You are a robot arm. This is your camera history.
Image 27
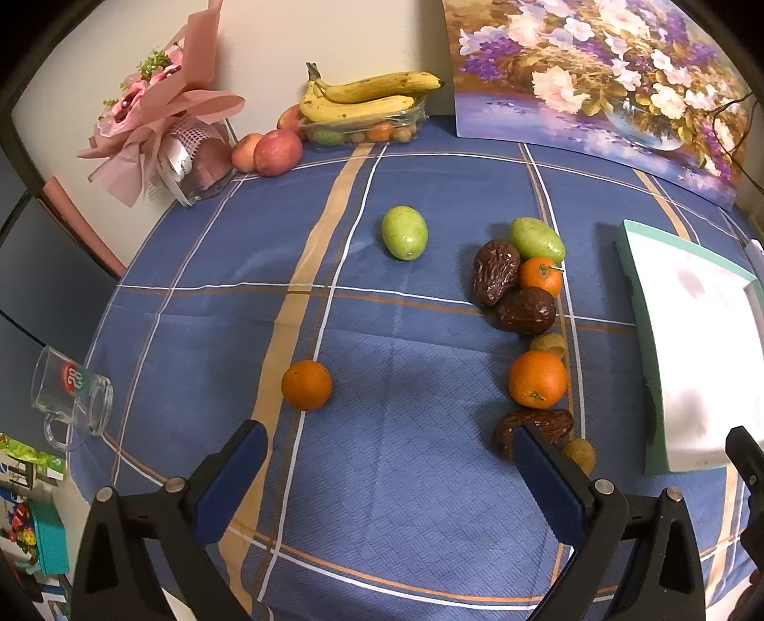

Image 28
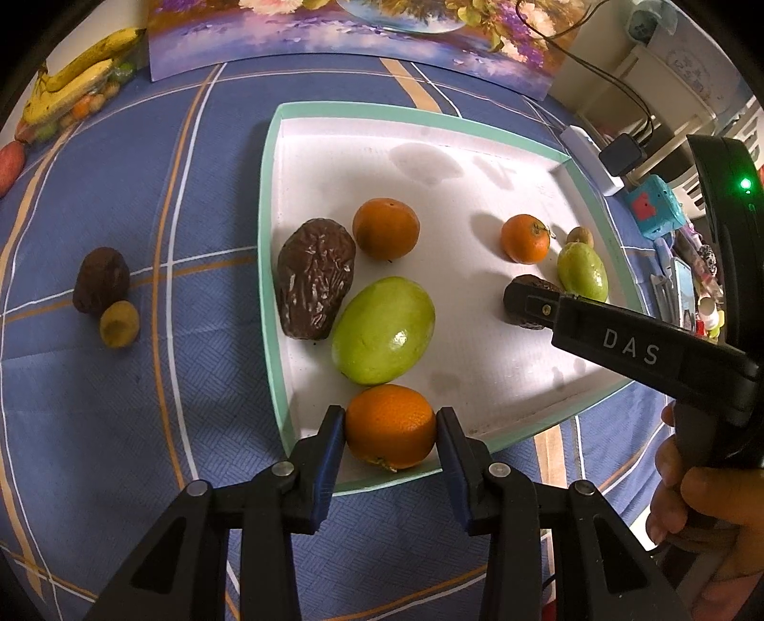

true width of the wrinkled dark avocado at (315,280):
3.5 cm.
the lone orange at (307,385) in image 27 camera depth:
18.5 cm.
